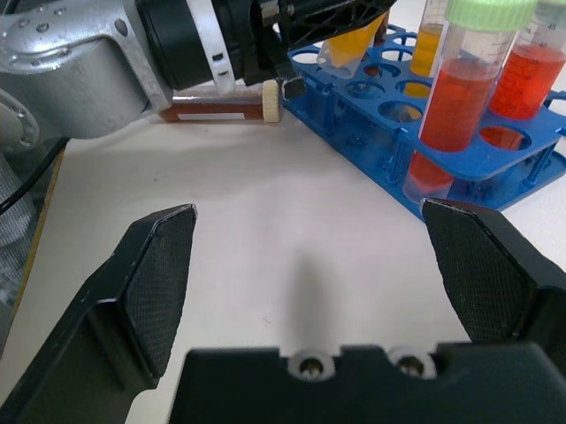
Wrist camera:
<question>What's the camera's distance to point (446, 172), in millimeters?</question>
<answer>198 millimeters</answer>
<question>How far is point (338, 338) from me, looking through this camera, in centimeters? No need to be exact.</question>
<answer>16 centimeters</answer>
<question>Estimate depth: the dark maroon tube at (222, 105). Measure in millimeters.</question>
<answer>281 millimeters</answer>
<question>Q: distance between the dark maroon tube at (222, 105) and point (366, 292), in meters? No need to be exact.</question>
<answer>0.19 meters</answer>
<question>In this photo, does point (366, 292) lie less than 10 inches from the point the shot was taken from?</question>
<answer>yes</answer>
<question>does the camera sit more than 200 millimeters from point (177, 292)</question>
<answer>no</answer>
